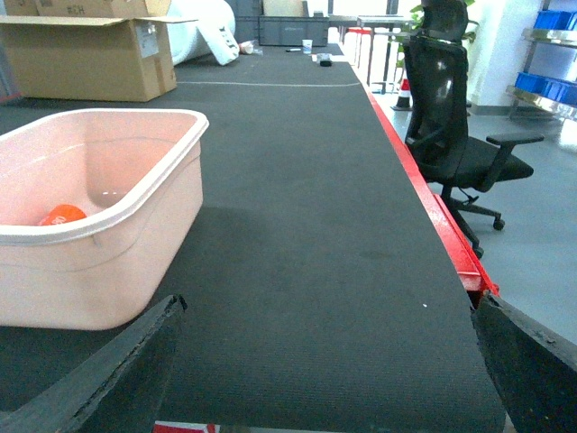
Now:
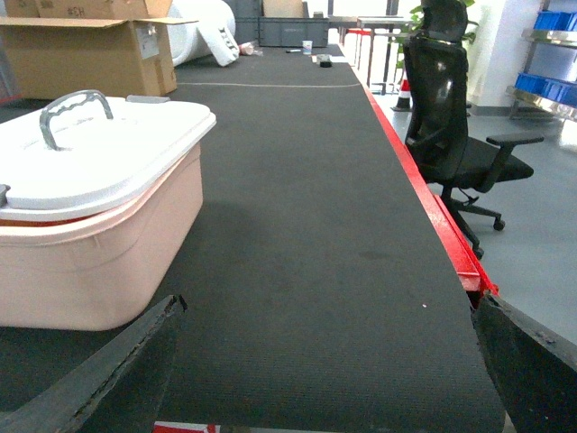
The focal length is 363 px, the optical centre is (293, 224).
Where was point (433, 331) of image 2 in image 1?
[433, 331]
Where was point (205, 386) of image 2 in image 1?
[205, 386]
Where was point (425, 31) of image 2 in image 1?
[425, 30]
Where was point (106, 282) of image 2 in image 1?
[106, 282]
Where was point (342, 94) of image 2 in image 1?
[342, 93]
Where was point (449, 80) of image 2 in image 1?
[449, 79]
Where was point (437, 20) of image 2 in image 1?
[437, 19]
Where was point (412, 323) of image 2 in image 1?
[413, 323]
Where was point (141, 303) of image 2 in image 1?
[141, 303]
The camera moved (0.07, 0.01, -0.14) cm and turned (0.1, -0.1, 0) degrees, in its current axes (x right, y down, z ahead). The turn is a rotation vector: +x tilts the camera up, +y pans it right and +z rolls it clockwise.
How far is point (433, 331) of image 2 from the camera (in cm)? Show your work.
In image 1: (433, 331)
Lens distortion: small
Without the rotation = (433, 331) rotated by (-0.1, 0.1, 0) degrees = (434, 332)
Shift in x = 434 - 433 = 1 px, too small to triangulate
Estimated depth ≈ 37.4 cm
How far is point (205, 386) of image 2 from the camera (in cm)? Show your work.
In image 1: (205, 386)
Lens distortion: small
Without the rotation = (205, 386) rotated by (-0.1, 0.1, 0) degrees = (206, 387)
Shift in x = 206 - 205 = 1 px, too small to triangulate
Estimated depth ≈ 33.4 cm
